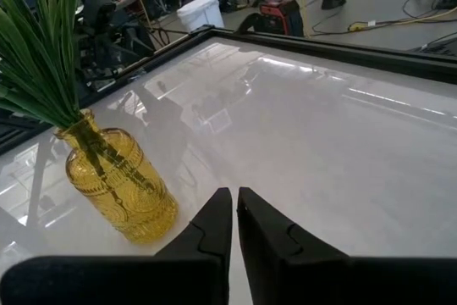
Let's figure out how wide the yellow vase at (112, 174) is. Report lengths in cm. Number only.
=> 5.7
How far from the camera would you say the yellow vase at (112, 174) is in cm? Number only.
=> 21.6
